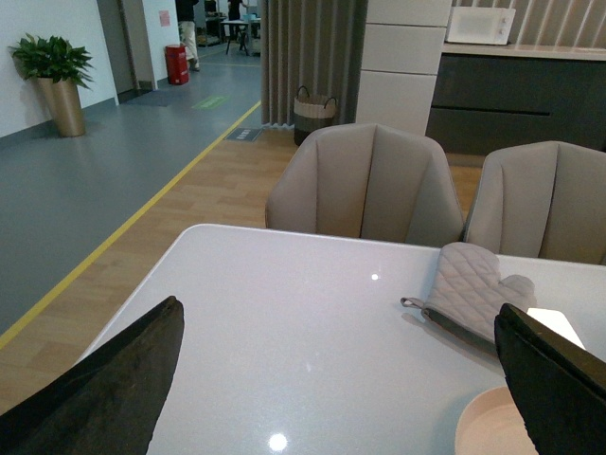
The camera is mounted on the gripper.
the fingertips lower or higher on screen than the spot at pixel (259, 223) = lower
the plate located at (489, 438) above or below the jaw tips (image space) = below
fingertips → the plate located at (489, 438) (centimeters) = 42.5
